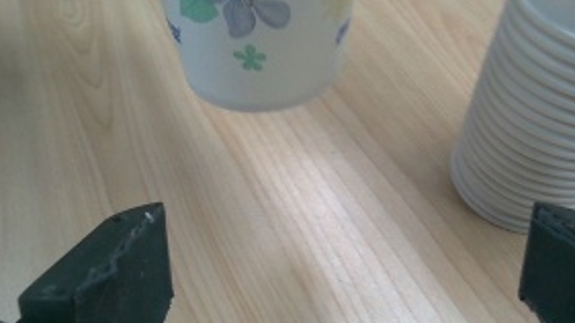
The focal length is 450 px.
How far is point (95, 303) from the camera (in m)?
0.067
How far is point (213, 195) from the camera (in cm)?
22.6
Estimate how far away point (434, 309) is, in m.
0.188
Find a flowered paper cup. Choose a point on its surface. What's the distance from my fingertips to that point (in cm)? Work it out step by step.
Where the fingertips would meet: at (341, 225), depth ~ 11.2 cm
Flowered paper cup: at (256, 7), depth ~ 11.0 cm
Forward = object depth - fingertip depth = 11.0 - 11.2 = -0.2 cm
Right of the fingertips ~ -2.1 cm
Down from the fingertips ~ -5.4 cm
Straight-line distance = sqrt(forward**2 + right**2 + down**2) = sqrt((-0.2)**2 + (-2.1)**2 + (-5.4)**2) = 5.8 cm
